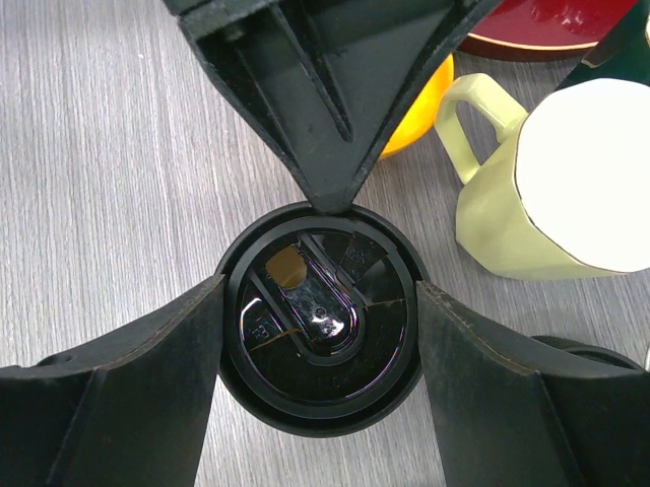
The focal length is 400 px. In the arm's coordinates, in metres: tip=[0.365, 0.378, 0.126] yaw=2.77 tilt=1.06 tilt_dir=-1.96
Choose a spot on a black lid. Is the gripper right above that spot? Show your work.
Black lid: at (320, 334)
Going straight down, the gripper lands at: (319, 290)
Offset right in the picture: about 0.001 m
Offset up in the picture: about -0.016 m
Picture right, in the arm's axes = (cos(yaw), sin(yaw)) = (cos(2.77), sin(2.77)) = (-0.932, 0.363)
Picture up, in the arm's axes = (-sin(yaw), cos(yaw)) = (-0.363, -0.932)
Move = offset right * picture right + offset up * picture up = 0.001 * (-0.932, 0.363) + (-0.016) * (-0.363, -0.932) = (0.005, 0.015) m
New position = tip + move = (0.365, 0.378) + (0.005, 0.015) = (0.370, 0.393) m
Distance to move = sqrt(0.005^2 + 0.015^2) = 0.016 m
Lined up (within 0.02 m)? 0.016 < 0.02, so yes
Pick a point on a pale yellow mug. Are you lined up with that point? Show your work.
Pale yellow mug: at (548, 193)
Going straight down, the gripper lands at: (319, 290)
Offset right in the picture: about 0.092 m
Offset up in the picture: about 0.040 m
Picture right, in the arm's axes = (cos(yaw), sin(yaw)) = (cos(2.77), sin(2.77)) = (-0.932, 0.363)
Picture up, in the arm's axes = (-sin(yaw), cos(yaw)) = (-0.363, -0.932)
Move = offset right * picture right + offset up * picture up = 0.092 * (-0.932, 0.363) + 0.040 * (-0.363, -0.932) = (-0.100, -0.004) m
New position = tip + move = (0.365, 0.378) + (-0.100, -0.004) = (0.265, 0.374) m
Distance to move = sqrt((-0.100)^2 + (-0.004)^2) = 0.100 m
Lined up (within 0.02 m)? 0.100 >= 0.02, so no
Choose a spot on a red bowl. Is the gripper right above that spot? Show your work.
Red bowl: at (537, 25)
Going straight down, the gripper lands at: (319, 290)
Offset right in the picture: about 0.162 m
Offset up in the picture: about 0.205 m
Picture right, in the arm's axes = (cos(yaw), sin(yaw)) = (cos(2.77), sin(2.77)) = (-0.932, 0.363)
Picture up, in the arm's axes = (-sin(yaw), cos(yaw)) = (-0.363, -0.932)
Move = offset right * picture right + offset up * picture up = 0.162 * (-0.932, 0.363) + 0.205 * (-0.363, -0.932) = (-0.225, -0.132) m
New position = tip + move = (0.365, 0.378) + (-0.225, -0.132) = (0.140, 0.246) m
Distance to move = sqrt((-0.225)^2 + (-0.132)^2) = 0.261 m
Lined up (within 0.02 m)? 0.261 >= 0.02, so no
